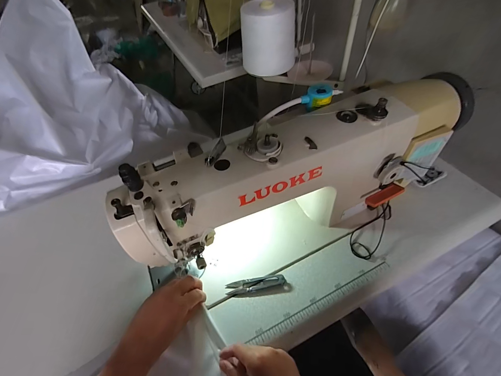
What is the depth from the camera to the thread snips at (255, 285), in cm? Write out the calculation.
Edge pixels: (225, 288), (285, 278)
True size across the view ≈ 10.6 cm
Size in pixels = √((285 − 225)² + (288 − 278)²) = 61 px
Focal length ≈ 250 px
Distance = focal length × true size / size in pixels = 250 × 10.6 / 61 = 43.4 cm
